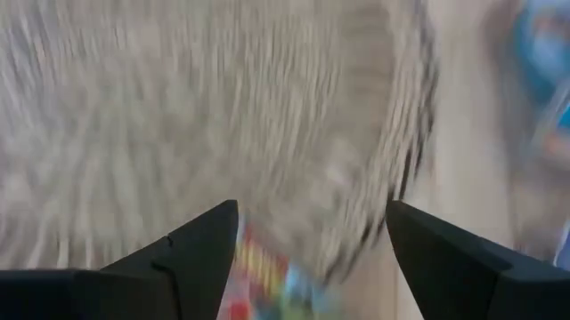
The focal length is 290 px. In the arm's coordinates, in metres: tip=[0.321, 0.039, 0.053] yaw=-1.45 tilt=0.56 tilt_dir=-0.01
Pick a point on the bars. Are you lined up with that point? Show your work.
Bars: at (266, 284)
Spot straight below the gripper: (292, 213)
Gap right in the image ≈ -0.016 m
Gap up in the image ≈ -0.038 m
Image right, in the arm's axes = (cos(yaw), sin(yaw)) = (cos(-1.45), sin(-1.45)) = (0.121, -0.993)
Image up, in the arm's axes = (-sin(yaw), cos(yaw)) = (0.993, 0.121)
Move = gap right · image right + gap up · image up = -0.016 · (0.121, -0.993) + (-0.038) · (0.993, 0.121) = (-0.040, 0.011) m
New position = tip + move = (0.321, 0.039) + (-0.040, 0.011) = (0.281, 0.050) m
Length of the move = √((-0.040)² + 0.011²) = 0.041 m
Lined up (within 0.02 m)? 0.041 ≥ 0.02, so no
